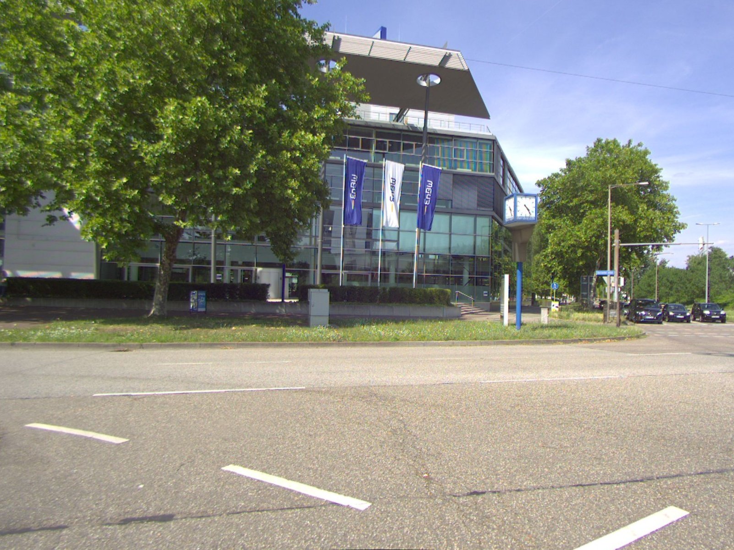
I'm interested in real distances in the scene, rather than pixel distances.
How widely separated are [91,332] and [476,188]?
1490 inches

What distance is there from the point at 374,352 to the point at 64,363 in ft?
20.8

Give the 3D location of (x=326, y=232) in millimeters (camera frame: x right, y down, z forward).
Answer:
(-3674, -3727, 41407)

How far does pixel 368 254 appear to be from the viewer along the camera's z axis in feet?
138

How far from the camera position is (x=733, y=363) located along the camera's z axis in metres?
8.64

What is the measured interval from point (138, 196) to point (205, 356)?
8.22 metres

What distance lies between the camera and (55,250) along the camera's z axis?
118 ft

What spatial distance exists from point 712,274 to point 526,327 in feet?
255

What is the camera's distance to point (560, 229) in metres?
39.2

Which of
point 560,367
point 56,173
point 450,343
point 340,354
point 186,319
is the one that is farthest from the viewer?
point 186,319

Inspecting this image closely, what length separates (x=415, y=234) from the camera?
119 feet

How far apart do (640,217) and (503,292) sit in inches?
909

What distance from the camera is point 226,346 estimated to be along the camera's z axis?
11801 millimetres

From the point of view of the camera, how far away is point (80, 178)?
531 inches

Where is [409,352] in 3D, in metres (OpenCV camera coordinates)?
(1.04, 1.80, 10.90)

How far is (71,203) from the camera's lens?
46.1ft

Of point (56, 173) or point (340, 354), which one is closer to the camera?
point (340, 354)

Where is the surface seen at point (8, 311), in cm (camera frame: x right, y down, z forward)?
(-1500, 146, 1952)

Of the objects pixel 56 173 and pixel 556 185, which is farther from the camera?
pixel 556 185

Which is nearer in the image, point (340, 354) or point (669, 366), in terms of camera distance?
point (669, 366)

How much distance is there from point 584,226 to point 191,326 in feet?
109

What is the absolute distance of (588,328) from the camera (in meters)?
17.5

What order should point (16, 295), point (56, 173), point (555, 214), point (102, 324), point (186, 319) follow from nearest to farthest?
point (56, 173) < point (102, 324) < point (186, 319) < point (16, 295) < point (555, 214)
